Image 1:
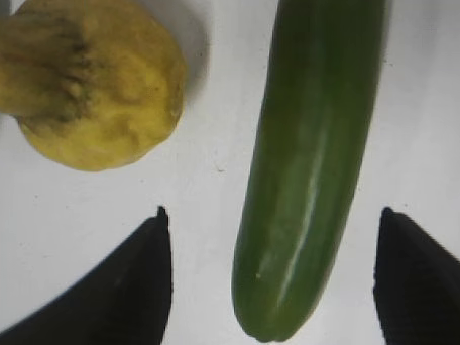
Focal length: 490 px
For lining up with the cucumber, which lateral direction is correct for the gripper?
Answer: right
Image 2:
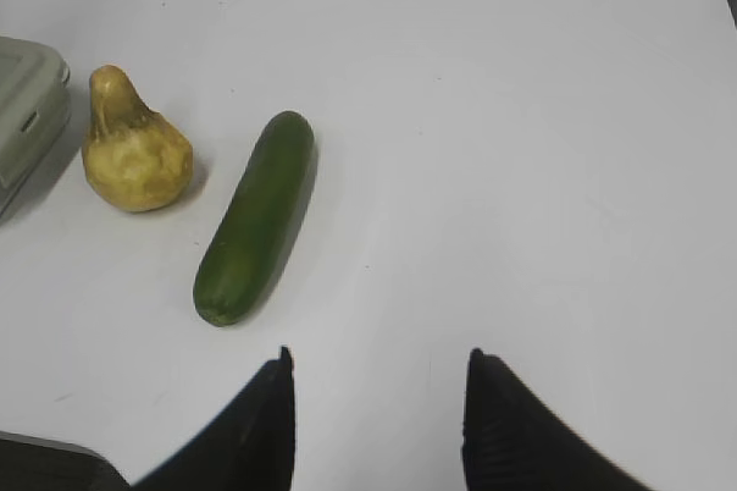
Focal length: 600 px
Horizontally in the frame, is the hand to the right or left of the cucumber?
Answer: right
